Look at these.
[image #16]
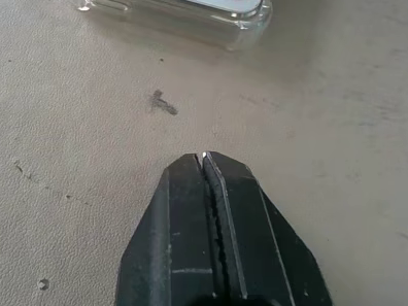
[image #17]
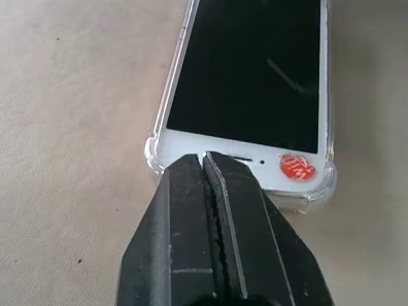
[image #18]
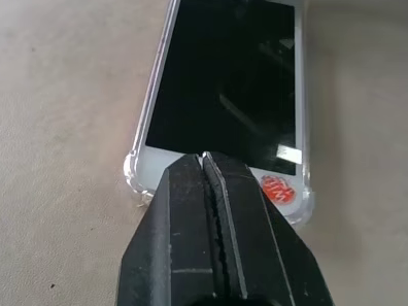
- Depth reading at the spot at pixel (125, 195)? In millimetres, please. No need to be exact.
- 132 mm
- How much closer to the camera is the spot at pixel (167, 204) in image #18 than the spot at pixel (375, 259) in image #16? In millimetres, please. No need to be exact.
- 44 mm
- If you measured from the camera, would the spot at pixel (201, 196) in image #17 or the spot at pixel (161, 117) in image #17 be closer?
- The spot at pixel (201, 196) in image #17
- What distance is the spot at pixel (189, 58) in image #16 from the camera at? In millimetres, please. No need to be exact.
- 118 mm
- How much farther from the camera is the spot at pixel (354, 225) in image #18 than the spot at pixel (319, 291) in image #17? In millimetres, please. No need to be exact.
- 78 mm
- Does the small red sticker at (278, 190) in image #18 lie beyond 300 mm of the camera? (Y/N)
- N
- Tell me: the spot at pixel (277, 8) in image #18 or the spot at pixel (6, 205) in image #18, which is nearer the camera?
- The spot at pixel (6, 205) in image #18
